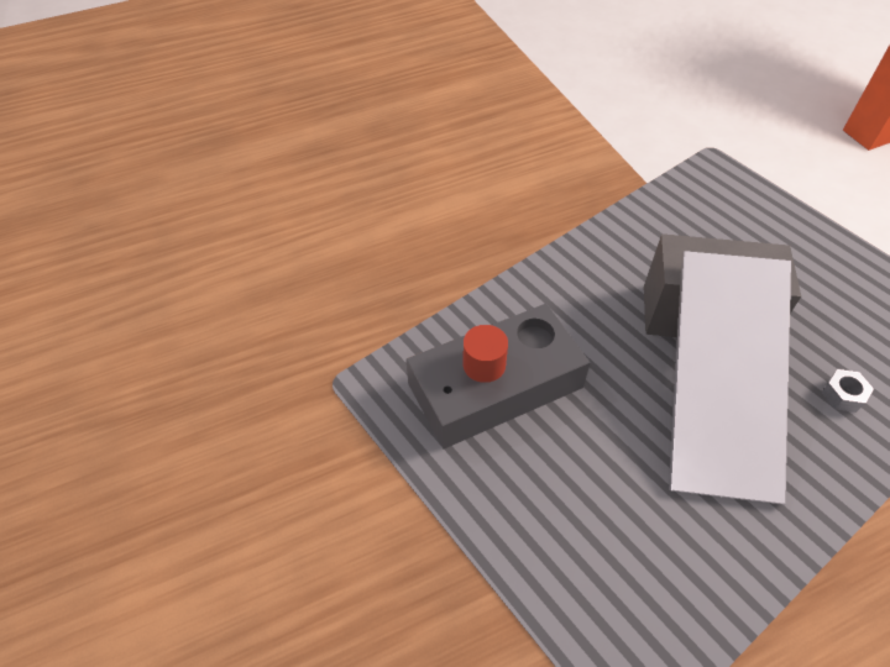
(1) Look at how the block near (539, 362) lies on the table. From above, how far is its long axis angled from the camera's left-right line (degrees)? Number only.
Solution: 26
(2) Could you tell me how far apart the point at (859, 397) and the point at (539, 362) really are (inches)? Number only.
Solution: 6.6
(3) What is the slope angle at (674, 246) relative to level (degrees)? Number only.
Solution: 0
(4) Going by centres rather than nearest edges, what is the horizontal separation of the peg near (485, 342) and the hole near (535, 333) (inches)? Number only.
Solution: 1.4
